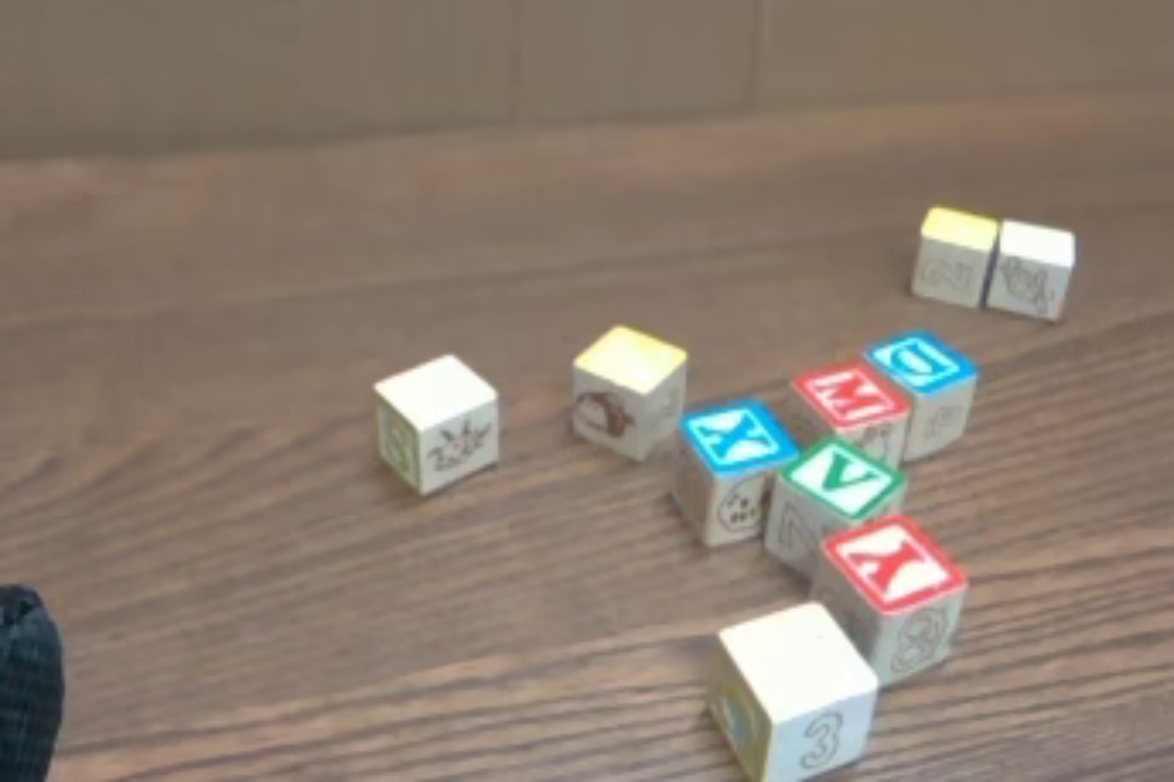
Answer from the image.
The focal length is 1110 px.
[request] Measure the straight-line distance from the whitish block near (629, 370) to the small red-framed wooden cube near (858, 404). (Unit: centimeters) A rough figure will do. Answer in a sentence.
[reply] The 3D distance between the whitish block near (629, 370) and the small red-framed wooden cube near (858, 404) comes to 8 centimeters.
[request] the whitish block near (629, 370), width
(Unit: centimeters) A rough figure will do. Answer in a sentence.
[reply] Side to side, the width of the whitish block near (629, 370) is about 4 centimeters.
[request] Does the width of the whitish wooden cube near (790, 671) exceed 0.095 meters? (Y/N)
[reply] N
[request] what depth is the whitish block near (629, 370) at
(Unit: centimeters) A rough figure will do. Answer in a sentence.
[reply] The camera sees the whitish block near (629, 370) at a depth of 38 centimeters.
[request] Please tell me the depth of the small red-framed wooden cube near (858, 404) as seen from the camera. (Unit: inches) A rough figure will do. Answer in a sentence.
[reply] The small red-framed wooden cube near (858, 404) appears at a camera distance of 14 inches.
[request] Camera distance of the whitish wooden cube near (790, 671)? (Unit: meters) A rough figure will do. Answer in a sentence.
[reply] The estimated depth of the whitish wooden cube near (790, 671) from the camera is 0.27 meters.
